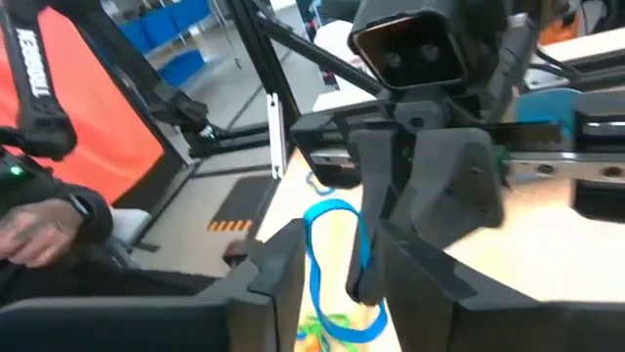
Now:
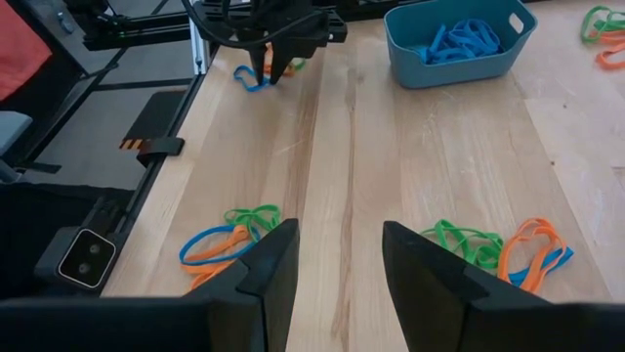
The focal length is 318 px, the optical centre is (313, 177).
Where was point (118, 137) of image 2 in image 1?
[207, 219]
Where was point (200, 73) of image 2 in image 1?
[278, 177]
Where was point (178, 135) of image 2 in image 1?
[258, 235]
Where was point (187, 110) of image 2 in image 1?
[266, 211]
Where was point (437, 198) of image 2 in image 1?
hidden
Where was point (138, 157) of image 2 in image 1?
[224, 257]
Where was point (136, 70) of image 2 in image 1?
[224, 160]
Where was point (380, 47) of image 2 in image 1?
hidden
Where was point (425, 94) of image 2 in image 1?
hidden
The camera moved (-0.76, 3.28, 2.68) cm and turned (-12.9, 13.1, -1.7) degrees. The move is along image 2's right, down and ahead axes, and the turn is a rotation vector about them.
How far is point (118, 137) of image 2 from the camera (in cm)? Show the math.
Same point in image 1: (207, 219)
Lens distortion: small
With the camera's turn undone = (207, 219) rotated by (12.9, -13.1, 1.7) degrees = (118, 143)
Parallax in y = 143 - 137 = 6 px, too small to triangulate
Depth ≈ 170.8 cm
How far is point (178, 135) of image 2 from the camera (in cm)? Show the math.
Same point in image 1: (258, 235)
Lens distortion: small
With the camera's turn undone = (258, 235) rotated by (12.9, -13.1, 1.7) degrees = (179, 161)
Parallax in y = 161 - 135 = 26 px
Pixels from centre = 161 - 177 = -16 px
Depth = (focal length × move down - pixels from centre × move ahead) / parallax = (318 × 3.28 - (-16) × 2.68) / 26 = (1043.04 - (-42.88)) / 26 = 1085.92 / 26 = 41.8 cm
